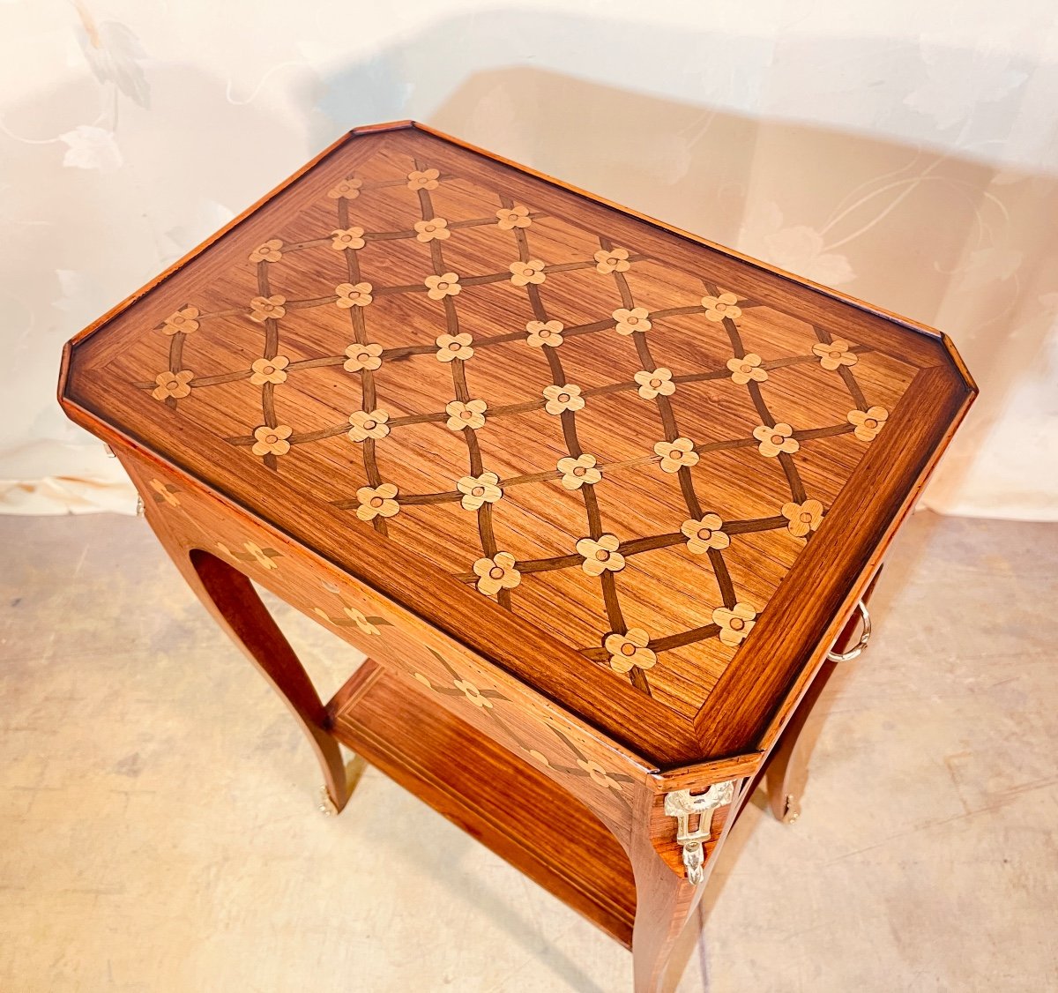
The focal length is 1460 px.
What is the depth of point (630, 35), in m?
1.76
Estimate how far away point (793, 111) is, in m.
1.77
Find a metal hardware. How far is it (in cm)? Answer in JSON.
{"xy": [704, 828], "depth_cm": 120.6}
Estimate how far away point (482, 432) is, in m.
1.33
